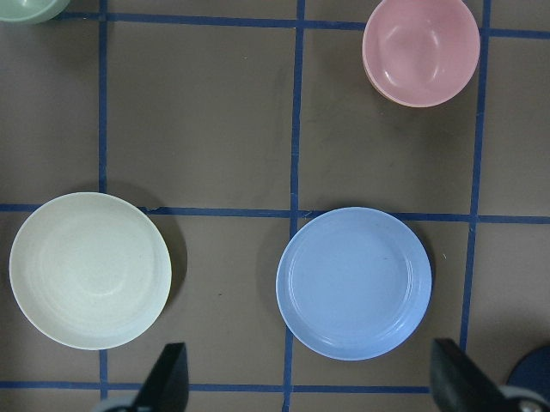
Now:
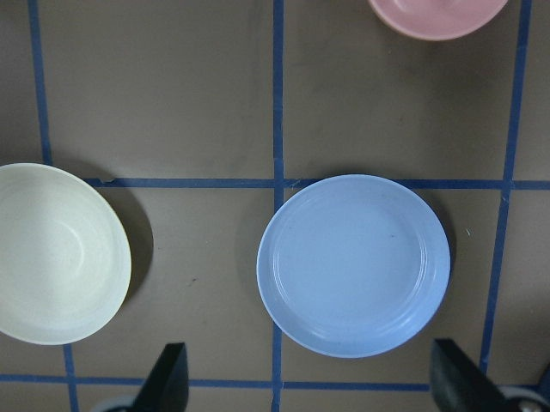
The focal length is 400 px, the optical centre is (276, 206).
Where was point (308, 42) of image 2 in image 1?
[320, 105]
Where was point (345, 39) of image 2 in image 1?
[348, 104]
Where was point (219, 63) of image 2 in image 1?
[250, 118]
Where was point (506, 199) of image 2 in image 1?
[473, 230]
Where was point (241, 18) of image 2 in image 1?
[268, 85]
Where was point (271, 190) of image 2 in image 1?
[288, 219]
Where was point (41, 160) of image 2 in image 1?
[98, 191]
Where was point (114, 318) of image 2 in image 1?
[150, 328]
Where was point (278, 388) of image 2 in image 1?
[288, 391]
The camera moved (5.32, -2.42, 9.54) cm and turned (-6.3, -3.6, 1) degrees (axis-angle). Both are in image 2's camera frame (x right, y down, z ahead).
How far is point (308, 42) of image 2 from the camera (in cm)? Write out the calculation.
Match in image 1: (320, 105)
Lens distortion: small
Corrected for the turn = (320, 105) rotated by (6.3, 3.6, -1) degrees = (345, 54)
Disparity in x = 345 − 308 = 37 px
Pixels from centre = 345 − 276 = 69 px
Depth = (focal length × move right − pixels from centre × move ahead) ÷ disparity = (400 × 5.32 − 69 × 9.54) ÷ 37 = (2128 − 658.26) ÷ 37 = 1469.74 ÷ 37 = 39.7 cm
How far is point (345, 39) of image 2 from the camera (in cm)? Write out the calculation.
Match in image 1: (348, 104)
Lens distortion: small
Corrected for the turn = (348, 104) rotated by (6.3, 3.6, -1) degrees = (375, 52)
Disparity in x = 375 − 345 = 30 px
Pixels from centre = 375 − 276 = 99 px
Depth = (focal length × move right − pixels from centre × move ahead) ÷ disparity = (400 × 5.32 − 99 × 9.54) ÷ 30 = (2128 − 944.46) ÷ 30 = 1183.54 ÷ 30 = 39.5 cm
